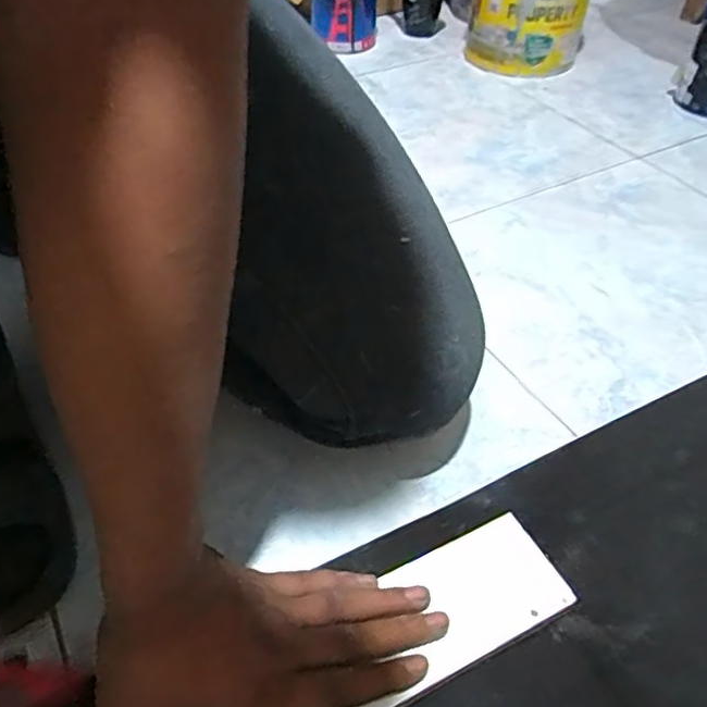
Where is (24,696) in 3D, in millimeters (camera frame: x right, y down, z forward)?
(-150, 156, 293)

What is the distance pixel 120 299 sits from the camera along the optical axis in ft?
0.776

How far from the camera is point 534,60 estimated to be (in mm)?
1027

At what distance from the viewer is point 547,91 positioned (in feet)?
3.195

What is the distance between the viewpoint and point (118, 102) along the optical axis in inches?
8.06

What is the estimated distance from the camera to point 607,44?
116.0cm

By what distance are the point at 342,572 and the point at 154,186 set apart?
0.914 ft

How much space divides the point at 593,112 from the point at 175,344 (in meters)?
0.897

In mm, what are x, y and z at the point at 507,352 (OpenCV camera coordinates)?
(139, -1, 594)

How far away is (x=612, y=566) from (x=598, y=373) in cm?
18.6

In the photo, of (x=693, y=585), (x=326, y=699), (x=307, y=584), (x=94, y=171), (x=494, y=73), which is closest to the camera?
(x=94, y=171)

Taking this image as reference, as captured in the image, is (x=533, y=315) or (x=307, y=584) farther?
(x=533, y=315)

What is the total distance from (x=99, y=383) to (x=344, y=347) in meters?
0.166

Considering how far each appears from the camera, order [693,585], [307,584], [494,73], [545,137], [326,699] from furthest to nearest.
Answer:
[494,73] > [545,137] > [693,585] > [307,584] > [326,699]

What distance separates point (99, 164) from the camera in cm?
21.2

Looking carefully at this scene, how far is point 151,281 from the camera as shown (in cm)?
23.3

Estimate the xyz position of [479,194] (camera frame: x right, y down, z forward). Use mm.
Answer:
(147, -188, 766)

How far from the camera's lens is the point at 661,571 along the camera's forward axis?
45.1 cm

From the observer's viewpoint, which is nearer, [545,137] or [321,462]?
[321,462]

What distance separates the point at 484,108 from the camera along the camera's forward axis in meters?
0.965

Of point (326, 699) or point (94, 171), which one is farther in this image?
point (326, 699)

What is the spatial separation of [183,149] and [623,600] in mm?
393

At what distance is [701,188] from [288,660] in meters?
0.750
